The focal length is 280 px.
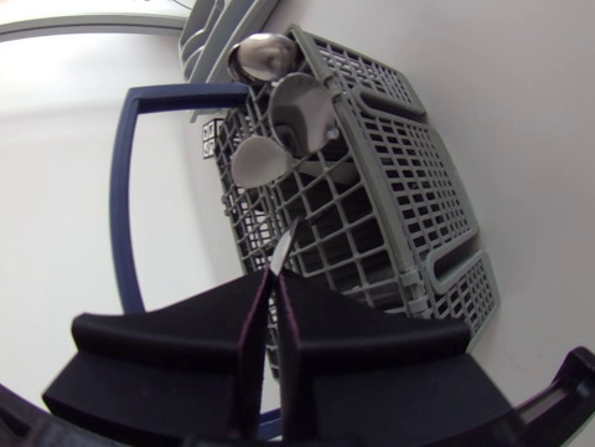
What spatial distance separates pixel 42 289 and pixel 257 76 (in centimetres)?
65.5

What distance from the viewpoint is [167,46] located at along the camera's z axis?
3.150ft

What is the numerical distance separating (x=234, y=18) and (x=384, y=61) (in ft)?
1.05

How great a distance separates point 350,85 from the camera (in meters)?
0.14

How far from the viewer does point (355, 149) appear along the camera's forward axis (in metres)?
0.12

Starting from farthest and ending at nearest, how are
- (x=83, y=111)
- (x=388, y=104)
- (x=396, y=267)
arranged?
(x=83, y=111), (x=388, y=104), (x=396, y=267)

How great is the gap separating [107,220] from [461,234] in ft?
2.34

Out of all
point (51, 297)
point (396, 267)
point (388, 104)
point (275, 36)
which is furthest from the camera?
point (51, 297)

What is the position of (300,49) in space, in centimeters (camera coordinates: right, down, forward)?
(0.4, -9.8, 13.8)

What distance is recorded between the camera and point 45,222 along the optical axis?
0.48m

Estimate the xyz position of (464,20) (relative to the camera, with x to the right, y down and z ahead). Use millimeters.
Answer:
(137, -153, 148)

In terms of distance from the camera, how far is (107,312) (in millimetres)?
498

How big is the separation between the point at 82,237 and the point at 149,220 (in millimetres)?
184

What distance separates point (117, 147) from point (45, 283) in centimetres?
58.7

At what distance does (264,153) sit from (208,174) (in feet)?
1.71

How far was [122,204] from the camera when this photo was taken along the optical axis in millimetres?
120

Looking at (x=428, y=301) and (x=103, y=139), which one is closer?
(x=428, y=301)

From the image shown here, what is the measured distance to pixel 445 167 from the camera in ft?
0.57

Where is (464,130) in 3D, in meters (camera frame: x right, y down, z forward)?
(0.128, -0.066, 0.177)

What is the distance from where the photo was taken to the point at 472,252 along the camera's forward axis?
184mm

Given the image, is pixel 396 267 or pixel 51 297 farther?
pixel 51 297

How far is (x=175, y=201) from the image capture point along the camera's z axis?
705mm

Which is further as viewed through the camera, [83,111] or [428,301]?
[83,111]
